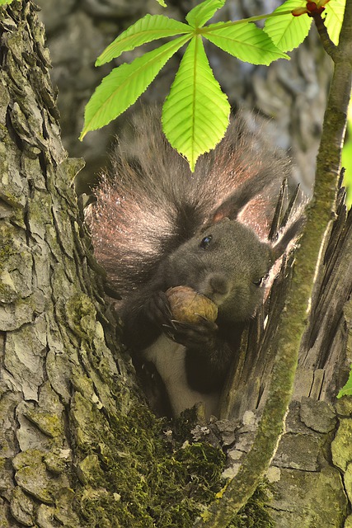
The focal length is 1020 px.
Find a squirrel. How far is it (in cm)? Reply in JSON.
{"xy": [188, 251], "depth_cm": 79.7}
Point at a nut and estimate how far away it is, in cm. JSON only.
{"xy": [190, 305], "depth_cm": 72.0}
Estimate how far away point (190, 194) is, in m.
0.82
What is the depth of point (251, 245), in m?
0.80
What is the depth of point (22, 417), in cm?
54.2
